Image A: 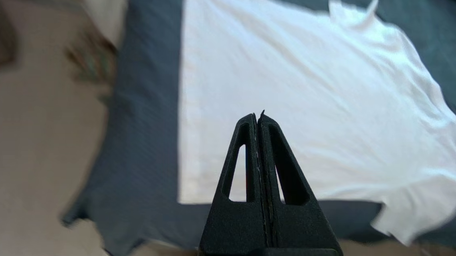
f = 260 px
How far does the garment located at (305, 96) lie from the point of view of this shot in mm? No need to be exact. The depth is 529 millimeters.
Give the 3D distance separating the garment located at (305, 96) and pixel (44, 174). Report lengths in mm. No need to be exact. Around 881 millimeters, point to point.
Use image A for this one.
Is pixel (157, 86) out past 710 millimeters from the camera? No
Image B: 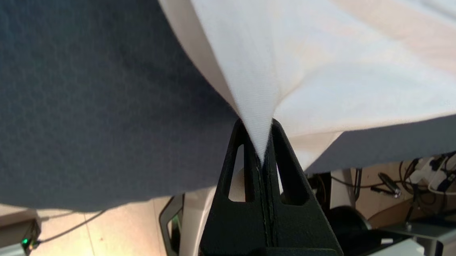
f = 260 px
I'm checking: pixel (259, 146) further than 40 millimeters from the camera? Yes
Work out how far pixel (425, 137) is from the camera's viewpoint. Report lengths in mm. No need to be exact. That's 285 millimeters.
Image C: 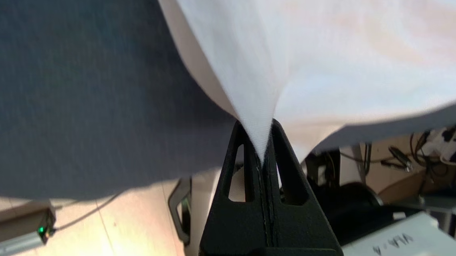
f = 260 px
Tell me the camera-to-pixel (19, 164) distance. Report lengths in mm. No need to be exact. About 164 millimeters.
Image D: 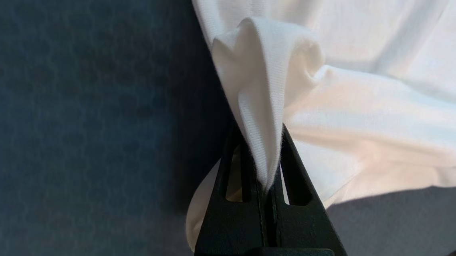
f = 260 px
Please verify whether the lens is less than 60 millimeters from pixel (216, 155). No
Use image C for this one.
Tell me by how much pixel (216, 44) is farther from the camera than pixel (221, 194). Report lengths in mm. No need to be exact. It's 39 millimeters farther away.
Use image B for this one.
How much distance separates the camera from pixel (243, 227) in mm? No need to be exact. Looks like 78 millimeters.
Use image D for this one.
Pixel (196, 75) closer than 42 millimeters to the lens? No
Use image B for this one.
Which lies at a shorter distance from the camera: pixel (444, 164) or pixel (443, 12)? Pixel (443, 12), by the look of it.
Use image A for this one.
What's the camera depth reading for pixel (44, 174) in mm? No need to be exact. Estimated at 885 millimeters.
